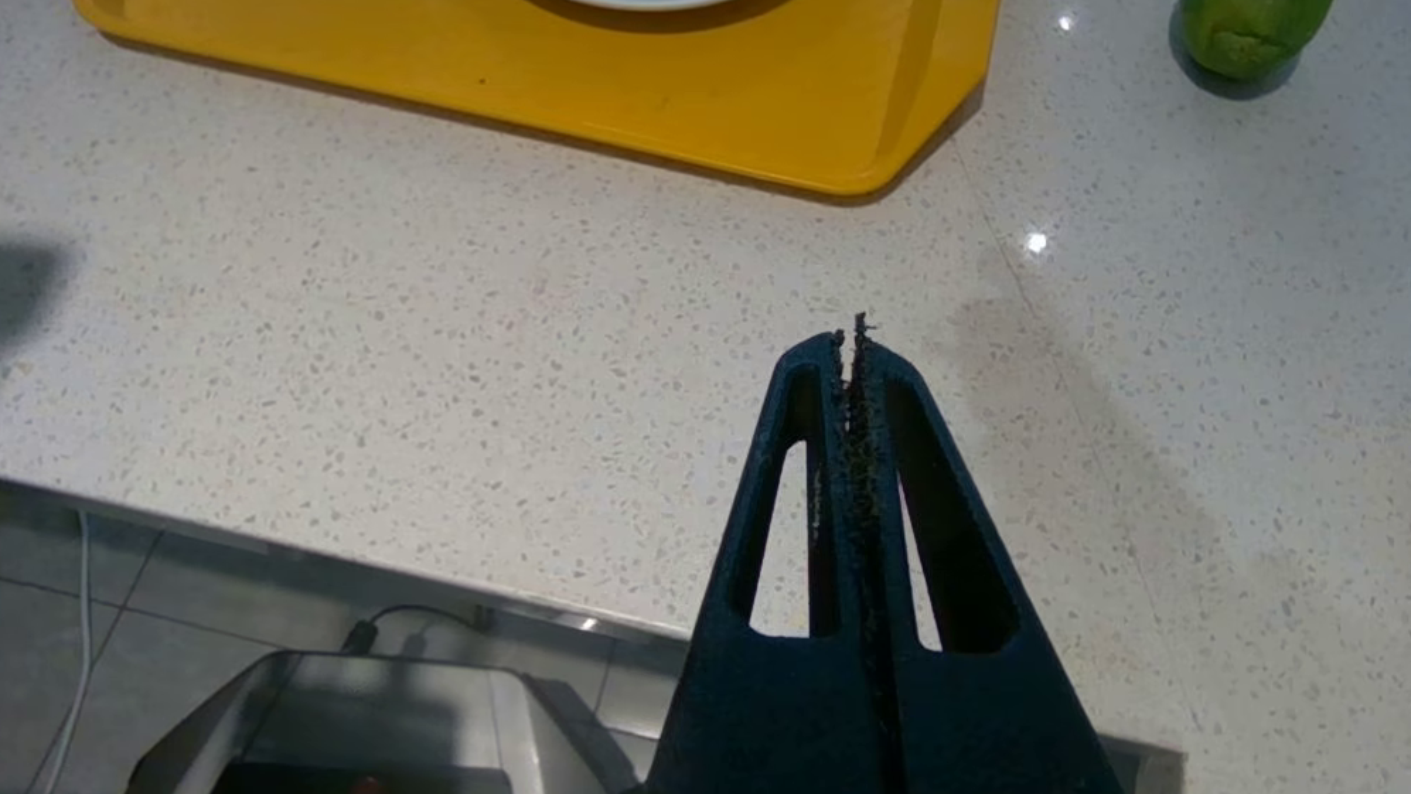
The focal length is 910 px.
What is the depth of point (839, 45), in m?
0.420
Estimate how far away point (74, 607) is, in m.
1.106
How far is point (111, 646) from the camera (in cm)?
109.2
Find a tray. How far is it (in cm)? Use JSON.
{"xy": [791, 88], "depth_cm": 41.0}
